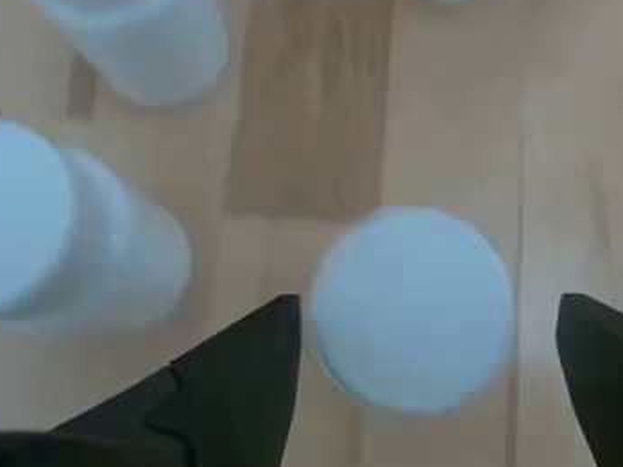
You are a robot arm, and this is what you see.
**Determine the physical width of the cap near column 412, row 292.
1: 0.076 metres
2: 0.035 metres**
2: 0.035 metres

